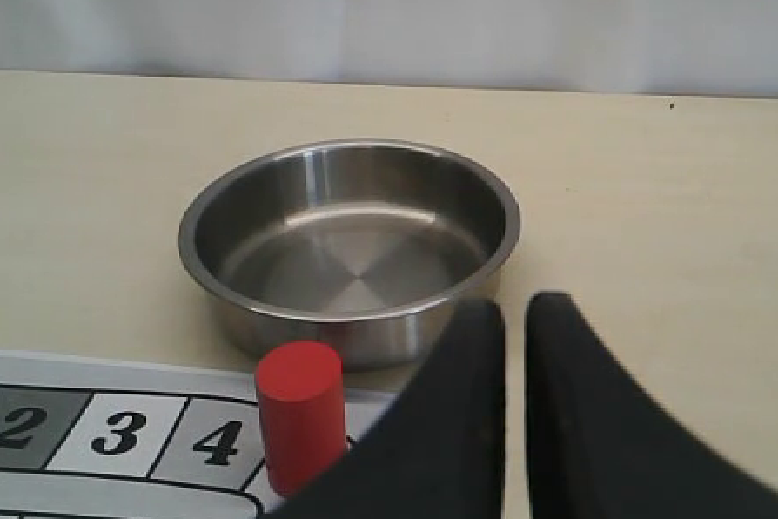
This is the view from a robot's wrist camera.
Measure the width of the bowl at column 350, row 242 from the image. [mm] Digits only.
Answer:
163
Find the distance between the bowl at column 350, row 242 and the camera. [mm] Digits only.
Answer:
512
